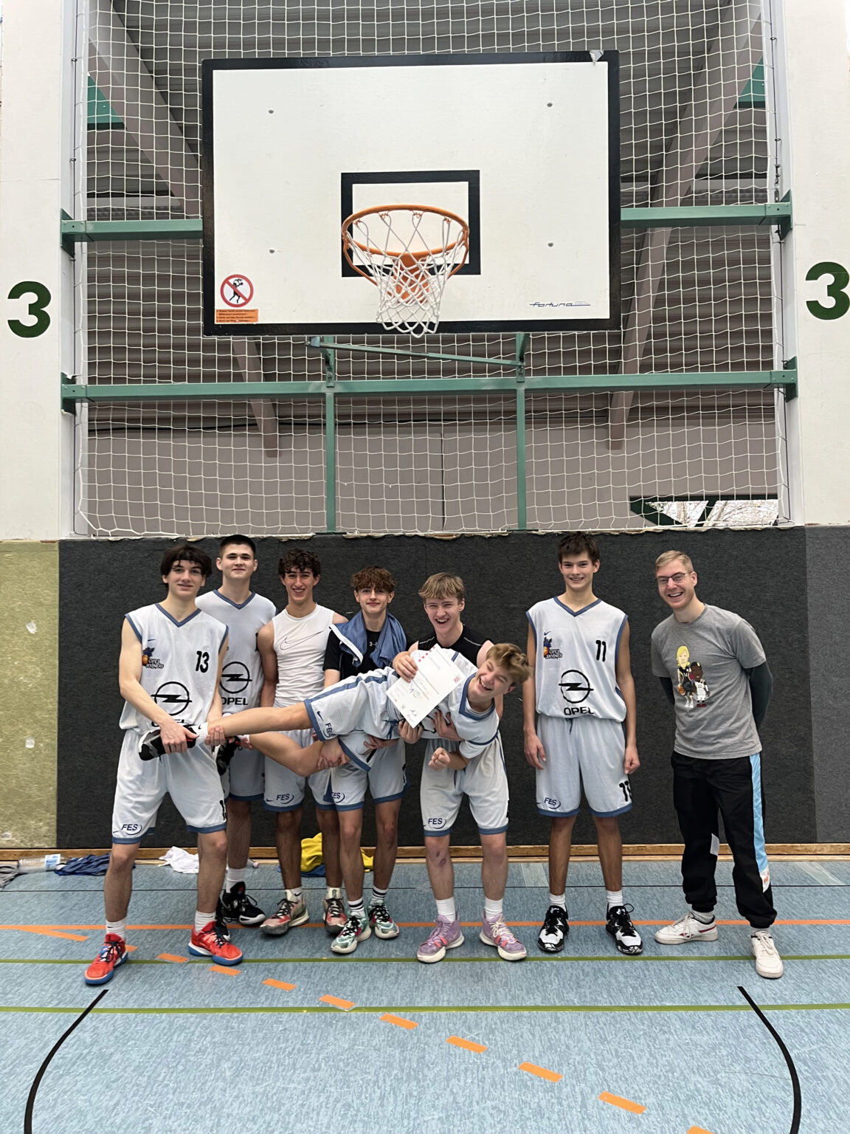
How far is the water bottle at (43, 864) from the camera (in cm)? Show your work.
Endpoints: (16, 866), (64, 861)
True span ≈ 28.4 cm
Span in pixels = √((64 − 16)² + (866 − 861)²) = 48 px
Focal length ≈ 820 px
Distance = focal length × true span / span in pixels = 820 × 28.4 / 48 = 485.2 cm
